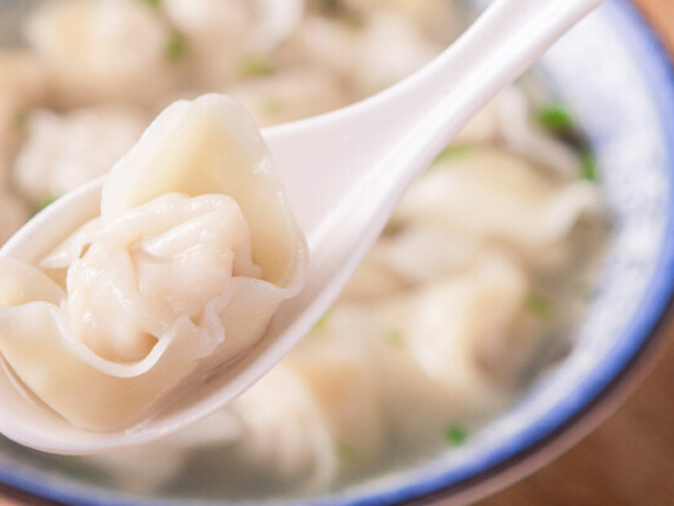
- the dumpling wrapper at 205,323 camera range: 0.219 metres
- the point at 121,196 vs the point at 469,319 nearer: the point at 121,196
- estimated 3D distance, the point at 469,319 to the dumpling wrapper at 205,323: 0.077 metres
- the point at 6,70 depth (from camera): 0.319 metres
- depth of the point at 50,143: 0.308 metres
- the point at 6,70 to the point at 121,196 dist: 0.092 metres
